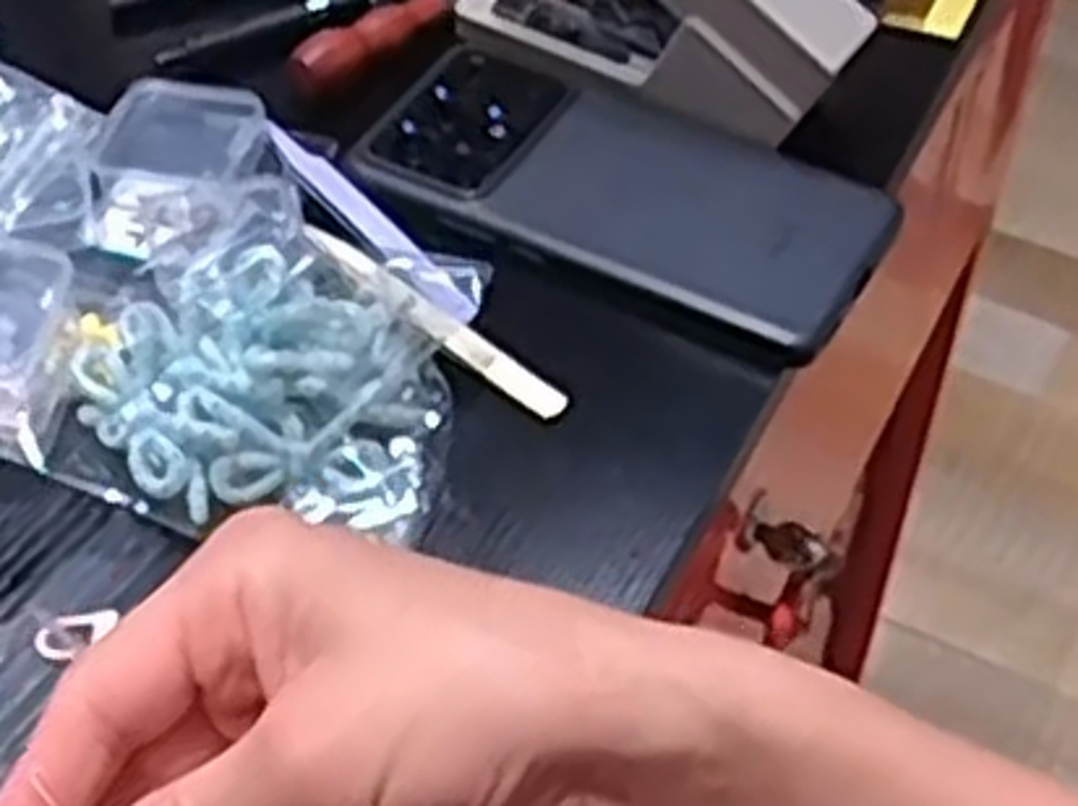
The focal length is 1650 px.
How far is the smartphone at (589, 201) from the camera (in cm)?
50.3
